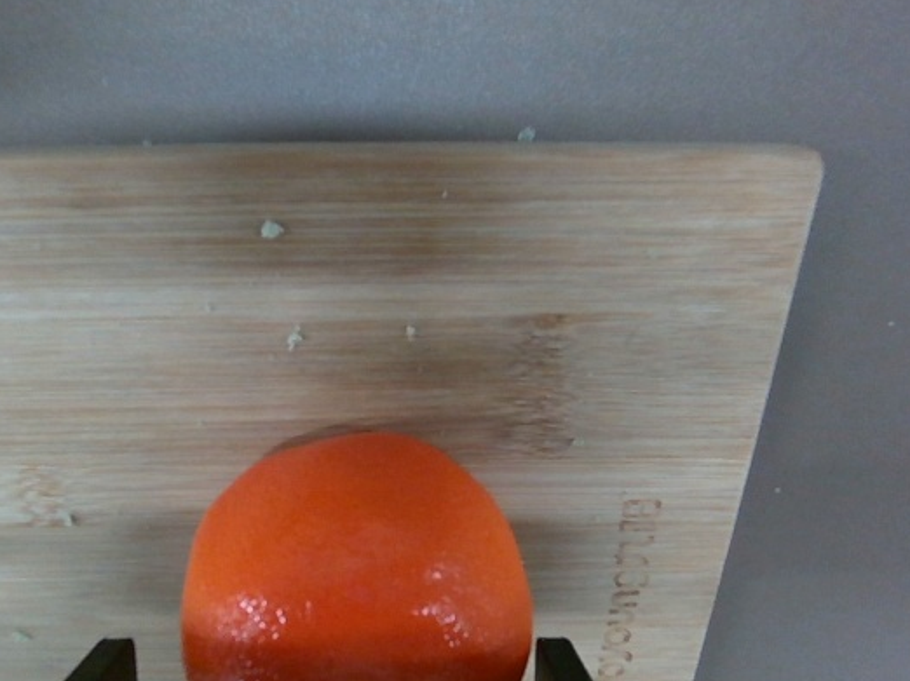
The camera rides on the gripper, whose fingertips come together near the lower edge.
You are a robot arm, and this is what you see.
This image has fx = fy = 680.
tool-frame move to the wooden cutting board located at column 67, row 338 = left 6.0 cm, up 7.6 cm and back 0.6 cm
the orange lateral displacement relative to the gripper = right 0.7 cm
